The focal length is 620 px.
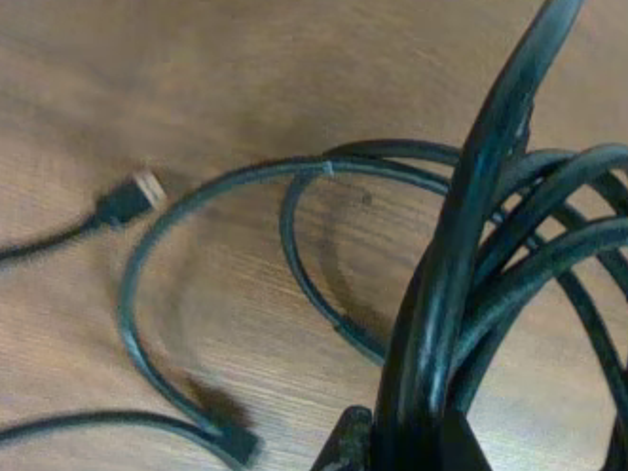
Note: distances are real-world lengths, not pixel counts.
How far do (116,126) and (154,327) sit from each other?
8.3cm

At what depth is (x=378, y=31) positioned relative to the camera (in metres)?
0.285

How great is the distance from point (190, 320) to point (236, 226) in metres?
0.044

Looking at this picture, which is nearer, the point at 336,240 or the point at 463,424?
the point at 463,424

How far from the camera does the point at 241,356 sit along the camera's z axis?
0.282m

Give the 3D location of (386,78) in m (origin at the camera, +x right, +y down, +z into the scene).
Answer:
(0.034, -0.074, 0.288)

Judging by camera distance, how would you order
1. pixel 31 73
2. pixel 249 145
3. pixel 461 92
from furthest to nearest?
pixel 461 92, pixel 249 145, pixel 31 73

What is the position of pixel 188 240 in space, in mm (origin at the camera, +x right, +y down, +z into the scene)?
(-51, 2, 271)

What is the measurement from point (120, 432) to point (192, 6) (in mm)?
178

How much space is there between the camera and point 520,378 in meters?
0.327

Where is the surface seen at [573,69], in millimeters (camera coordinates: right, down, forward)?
(142, -91, 318)

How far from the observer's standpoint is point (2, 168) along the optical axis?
0.817 ft

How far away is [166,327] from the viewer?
27.2 centimetres

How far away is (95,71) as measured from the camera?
254 millimetres

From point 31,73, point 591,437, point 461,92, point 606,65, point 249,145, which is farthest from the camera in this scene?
point 591,437

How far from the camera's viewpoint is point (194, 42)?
263 millimetres

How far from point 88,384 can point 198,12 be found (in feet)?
0.516

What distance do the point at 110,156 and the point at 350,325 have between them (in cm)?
12.7

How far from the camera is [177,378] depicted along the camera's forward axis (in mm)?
275

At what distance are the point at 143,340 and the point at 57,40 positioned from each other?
0.122 metres

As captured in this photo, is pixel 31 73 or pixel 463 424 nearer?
pixel 463 424

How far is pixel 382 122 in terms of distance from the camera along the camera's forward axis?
11.40 inches
